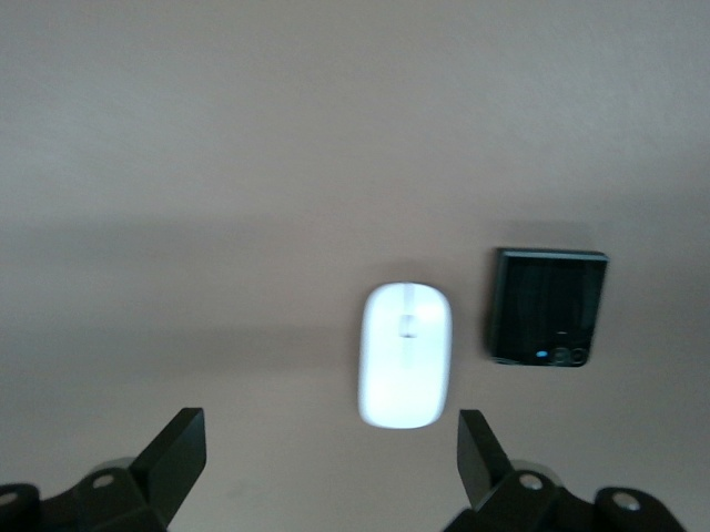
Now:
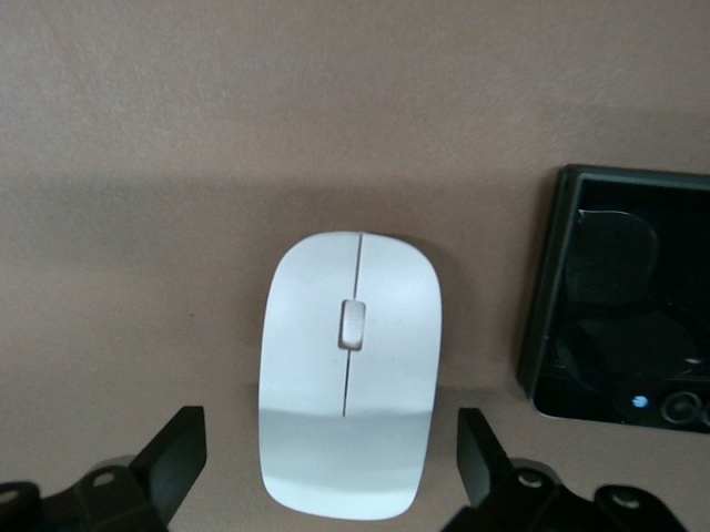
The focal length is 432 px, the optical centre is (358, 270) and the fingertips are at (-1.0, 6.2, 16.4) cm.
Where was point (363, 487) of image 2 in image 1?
[412, 410]
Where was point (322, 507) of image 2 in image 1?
[390, 422]
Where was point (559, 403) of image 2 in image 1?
[504, 357]
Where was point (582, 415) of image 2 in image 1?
[514, 362]
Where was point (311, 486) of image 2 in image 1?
[386, 409]
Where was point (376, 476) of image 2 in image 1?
[418, 403]
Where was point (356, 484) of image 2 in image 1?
[408, 408]
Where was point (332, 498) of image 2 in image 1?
[395, 417]
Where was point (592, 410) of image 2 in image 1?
[519, 359]
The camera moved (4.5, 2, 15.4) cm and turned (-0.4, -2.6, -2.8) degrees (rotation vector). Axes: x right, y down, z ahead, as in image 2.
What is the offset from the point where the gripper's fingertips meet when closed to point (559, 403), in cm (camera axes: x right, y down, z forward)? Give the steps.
Match in image 1: (504, 357)
Lens distortion: small
Without the rotation = (504, 357) rotated by (0.4, 2.6, 2.8) degrees = (522, 363)
Disparity in y = 363 − 403 = -40 px
Pixels from centre = 363 − 270 = 93 px
Depth = (focal length × move down − pixels from centre × move ahead) / disparity = (432 × 2 − 93 × 15.4) / (-40) = (864 − 1432.2) / (-40) = -568.2 / (-40) = 14.2 cm
Right of the camera = (x − centre x) × depth / focal length = (559 − 358) × 14.2 / 432 = 6.6 cm
Down from the camera = (y − centre y) × depth / focal length = (403 − 270) × 14.2 / 432 = 4.4 cm
Offset = (right, down, depth) − fingertips = (6.6, 4.4, 14.2) − (-1.0, 6.2, 16.4) = (7.6, -1.8, -2.2) cm
Would the fingertips close on that exact spot? no
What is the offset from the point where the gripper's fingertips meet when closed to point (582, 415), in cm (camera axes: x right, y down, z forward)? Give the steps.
Match in image 1: (514, 362)
Lens distortion: small
Without the rotation = (514, 362) rotated by (0.4, 2.6, 2.8) degrees = (532, 369)
Disparity in x = 532 − 582 = -50 px
Pixels from centre = 532 − 358 = 174 px
Depth = (focal length × move right − pixels from centre × move ahead) / disparity = (432 × 4.5 − 174 × 15.4) / (-50) = (1944 − 2679.6) / (-50) = -735.6 / (-50) = 14.7 cm
Right of the camera = (x − centre x) × depth / focal length = (582 − 358) × 14.7 / 432 = 7.6 cm
Down from the camera = (y − centre y) × depth / focal length = (415 − 270) × 14.7 / 432 = 4.9 cm
Offset = (right, down, depth) − fingertips = (7.6, 4.9, 14.7) − (-1.0, 6.2, 16.4) = (8.6, -1.3, -1.7) cm
Would the fingertips close on that exact spot? no
